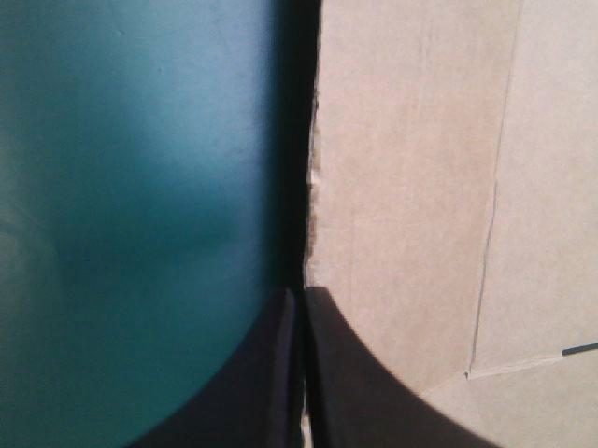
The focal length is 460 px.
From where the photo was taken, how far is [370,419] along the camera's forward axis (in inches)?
2.52

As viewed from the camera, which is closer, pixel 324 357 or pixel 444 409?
pixel 324 357

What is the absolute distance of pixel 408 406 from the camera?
6.8 cm

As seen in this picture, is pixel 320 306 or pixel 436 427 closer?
pixel 436 427

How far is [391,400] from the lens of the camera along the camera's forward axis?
0.069 metres

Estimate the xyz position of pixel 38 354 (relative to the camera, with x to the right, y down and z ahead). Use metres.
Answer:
(-0.082, 0.049, 0.149)

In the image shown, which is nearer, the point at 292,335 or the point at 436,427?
the point at 436,427

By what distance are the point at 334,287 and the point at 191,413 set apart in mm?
109

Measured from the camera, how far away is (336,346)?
87mm

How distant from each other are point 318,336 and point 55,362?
0.105 m

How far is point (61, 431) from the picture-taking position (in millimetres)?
156

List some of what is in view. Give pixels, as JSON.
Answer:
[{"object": "box", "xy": [411, 187]}]

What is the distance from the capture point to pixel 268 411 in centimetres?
6.7

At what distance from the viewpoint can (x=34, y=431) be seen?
0.502ft

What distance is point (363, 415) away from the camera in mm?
65

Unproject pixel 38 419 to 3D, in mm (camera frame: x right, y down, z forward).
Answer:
(-84, 72, 153)

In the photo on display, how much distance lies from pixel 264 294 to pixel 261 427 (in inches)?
4.26

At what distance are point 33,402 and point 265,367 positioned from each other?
0.113m
